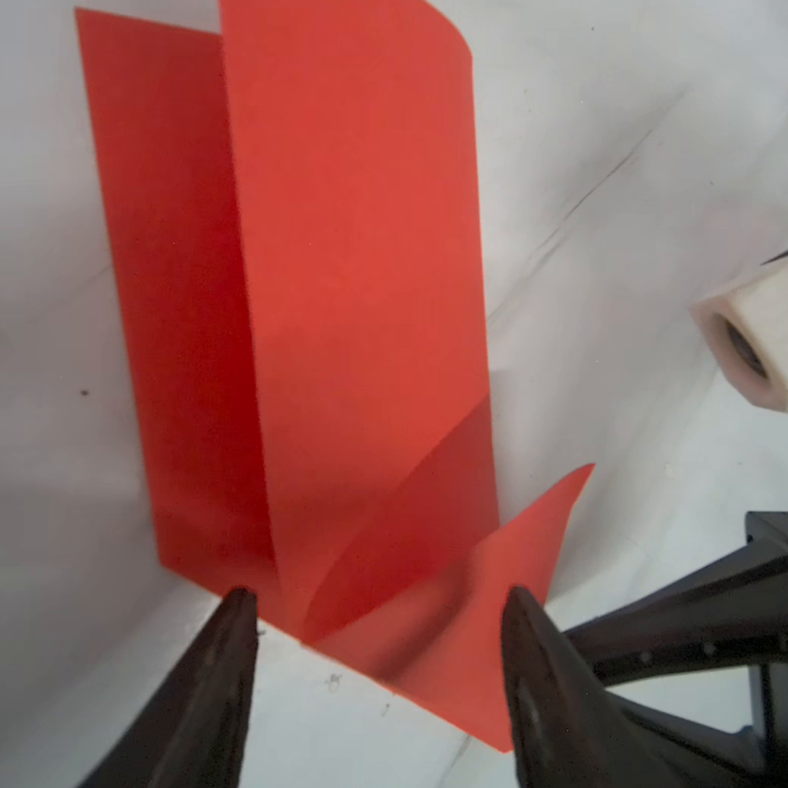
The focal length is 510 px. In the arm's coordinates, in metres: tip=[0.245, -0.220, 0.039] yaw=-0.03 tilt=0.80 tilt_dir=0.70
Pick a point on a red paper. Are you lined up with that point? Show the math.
Red paper: pixel (290, 185)
Spot straight below the gripper: (293, 567)
Offset right in the image ~ -0.017 m
Offset up in the image ~ 0.075 m
Image right, in the arm's axes = (cos(yaw), sin(yaw)) = (cos(-0.03), sin(-0.03)) = (1.000, -0.030)
Image up, in the arm's axes = (-sin(yaw), cos(yaw)) = (0.030, 1.000)
Move = offset right * image right + offset up * image up = -0.017 * (1.000, -0.030) + 0.075 * (0.030, 1.000) = (-0.015, 0.076) m
Goal = tip + move = (0.245, -0.220) + (-0.015, 0.076) = (0.230, -0.144) m
Length of the move = sqrt((-0.015)**2 + 0.076**2) = 0.077 m
Lined up (within 0.02 m)? 0.077 >= 0.02, so no
